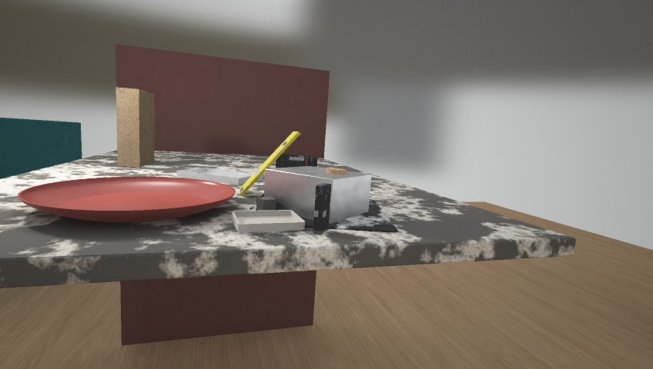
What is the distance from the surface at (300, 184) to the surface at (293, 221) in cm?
Approx. 6.2cm.

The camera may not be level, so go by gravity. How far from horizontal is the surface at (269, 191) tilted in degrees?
Approx. 90 deg.

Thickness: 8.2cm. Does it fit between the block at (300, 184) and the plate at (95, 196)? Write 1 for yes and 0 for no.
0

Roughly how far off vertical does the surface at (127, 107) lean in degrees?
Approx. 0 deg.

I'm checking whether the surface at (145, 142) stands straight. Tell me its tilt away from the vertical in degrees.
Approx. 0 deg.

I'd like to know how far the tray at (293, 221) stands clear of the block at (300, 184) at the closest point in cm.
Approx. 1.2cm.

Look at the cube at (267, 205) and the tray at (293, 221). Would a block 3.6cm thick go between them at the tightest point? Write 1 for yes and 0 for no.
0

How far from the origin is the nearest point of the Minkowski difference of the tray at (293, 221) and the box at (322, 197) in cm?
Approx. 1.4cm.

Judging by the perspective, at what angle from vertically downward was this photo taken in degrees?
Approx. 82 deg.

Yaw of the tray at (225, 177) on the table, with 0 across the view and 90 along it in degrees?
Approx. 21 deg.

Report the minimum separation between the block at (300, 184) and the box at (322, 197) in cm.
Approx. 2.5cm.

